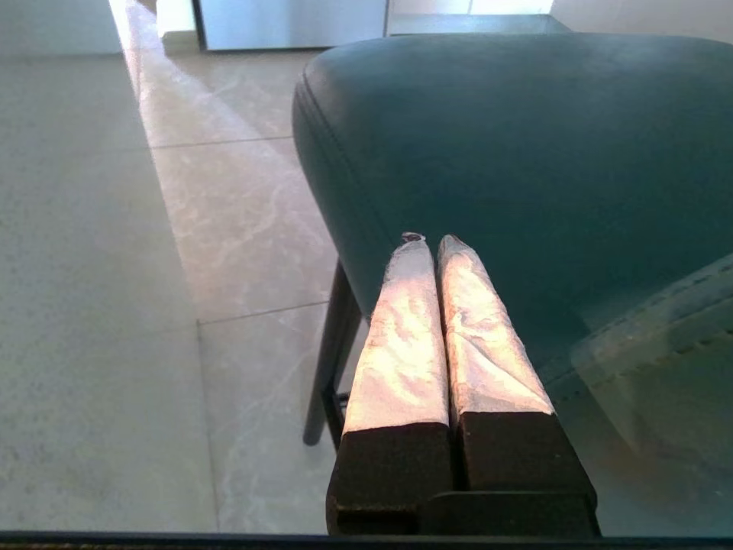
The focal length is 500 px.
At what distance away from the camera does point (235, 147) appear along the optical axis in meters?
1.347

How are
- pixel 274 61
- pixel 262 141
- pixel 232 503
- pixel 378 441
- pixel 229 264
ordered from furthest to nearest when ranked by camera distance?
pixel 274 61
pixel 262 141
pixel 229 264
pixel 232 503
pixel 378 441

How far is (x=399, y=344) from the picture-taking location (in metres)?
0.097

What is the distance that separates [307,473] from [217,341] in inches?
11.88

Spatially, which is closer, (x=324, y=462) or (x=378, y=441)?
(x=378, y=441)

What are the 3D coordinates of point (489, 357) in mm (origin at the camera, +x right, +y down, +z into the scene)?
(23, 15, 92)

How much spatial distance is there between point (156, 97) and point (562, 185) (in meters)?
1.515

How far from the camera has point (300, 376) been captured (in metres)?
0.875

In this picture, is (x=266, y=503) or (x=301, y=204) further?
(x=301, y=204)

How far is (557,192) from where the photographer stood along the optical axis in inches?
9.03

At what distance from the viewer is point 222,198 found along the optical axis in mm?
1193

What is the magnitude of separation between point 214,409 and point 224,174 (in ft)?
2.152

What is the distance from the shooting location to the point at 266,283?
1.021 m

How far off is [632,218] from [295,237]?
0.944 meters

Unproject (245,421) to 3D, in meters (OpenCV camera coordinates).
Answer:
(-0.195, 0.237, 0.808)

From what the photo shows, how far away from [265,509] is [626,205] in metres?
0.669

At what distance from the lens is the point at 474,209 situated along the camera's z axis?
0.218 metres

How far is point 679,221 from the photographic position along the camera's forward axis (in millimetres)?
225

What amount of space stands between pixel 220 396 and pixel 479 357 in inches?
31.96

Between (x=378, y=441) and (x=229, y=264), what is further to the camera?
(x=229, y=264)

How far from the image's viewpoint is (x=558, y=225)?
0.708ft

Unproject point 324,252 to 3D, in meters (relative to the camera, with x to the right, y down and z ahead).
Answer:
(-0.090, -0.051, 1.099)

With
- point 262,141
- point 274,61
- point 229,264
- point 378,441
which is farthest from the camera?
point 274,61
